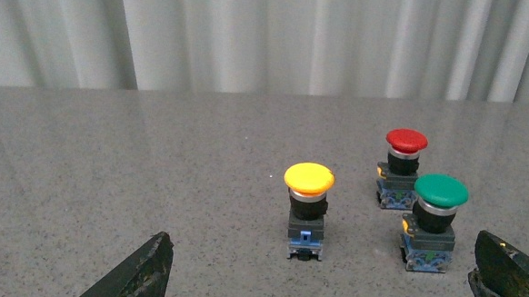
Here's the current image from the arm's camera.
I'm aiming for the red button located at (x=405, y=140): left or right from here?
right
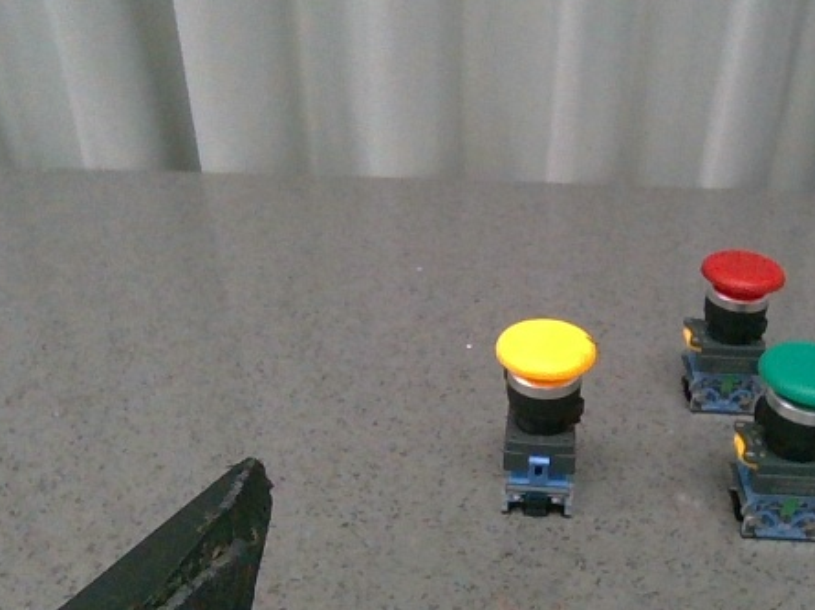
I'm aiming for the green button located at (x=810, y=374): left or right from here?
right
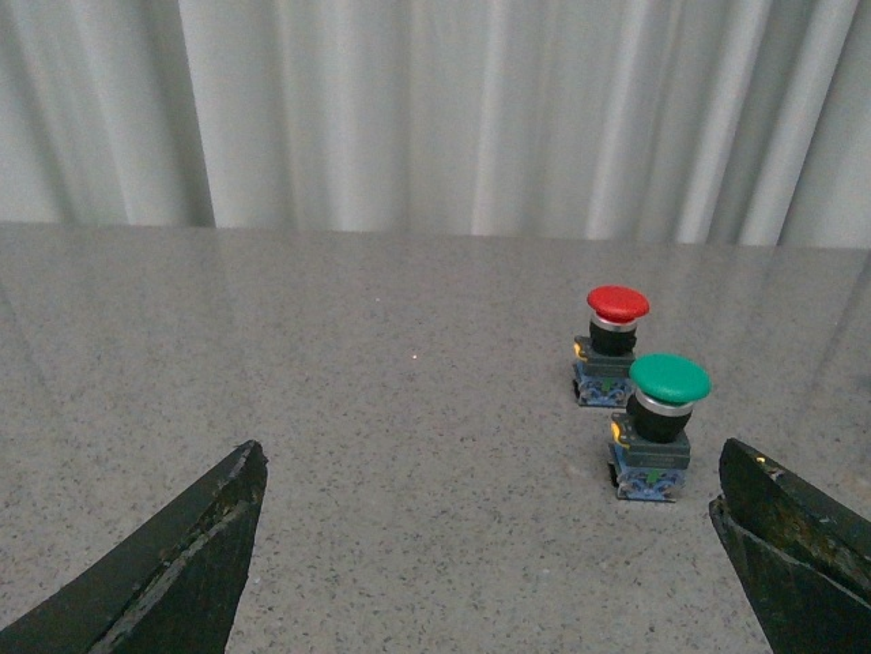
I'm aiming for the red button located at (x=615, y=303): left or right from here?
right
